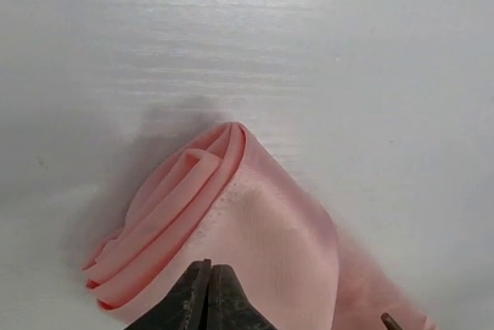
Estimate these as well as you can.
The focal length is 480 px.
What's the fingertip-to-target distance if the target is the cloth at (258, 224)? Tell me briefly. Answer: The cloth at (258, 224) lies roughly 1.3 inches from the fingertips.
